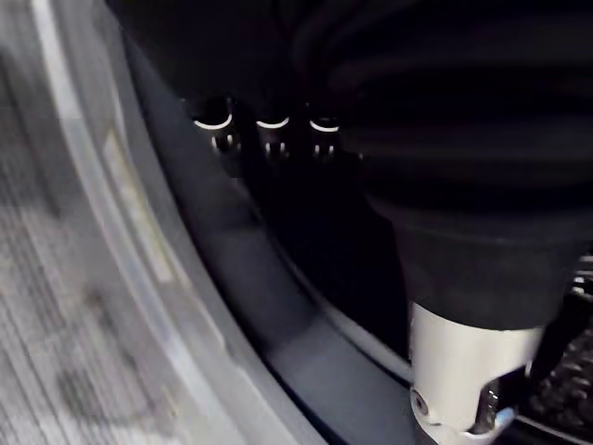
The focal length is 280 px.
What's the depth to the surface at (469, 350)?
approx. 6.8 cm
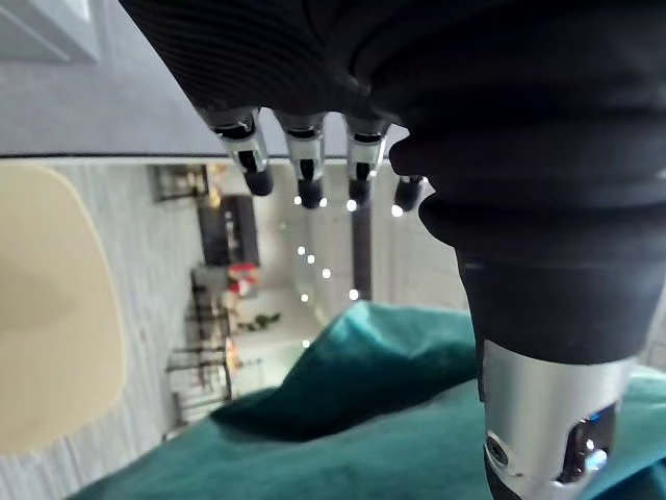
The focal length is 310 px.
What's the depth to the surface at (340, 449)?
approx. 13.4 cm
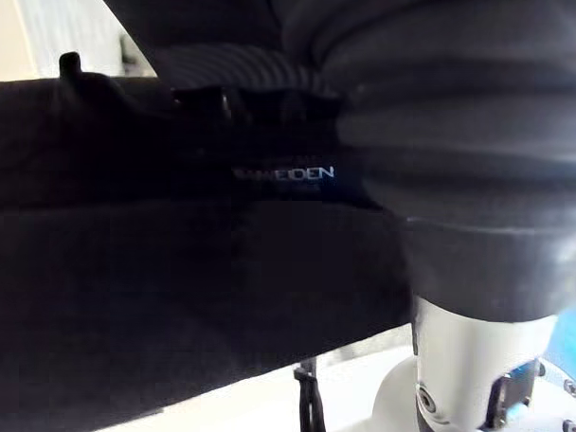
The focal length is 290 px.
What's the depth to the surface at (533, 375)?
approx. 11.8 cm
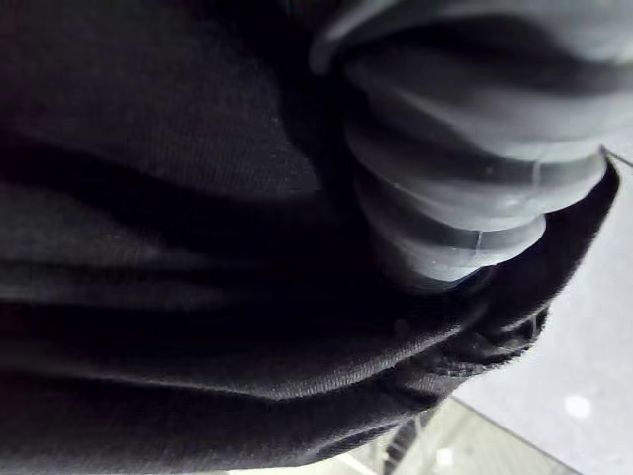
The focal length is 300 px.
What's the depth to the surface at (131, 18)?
approx. 7.1 cm
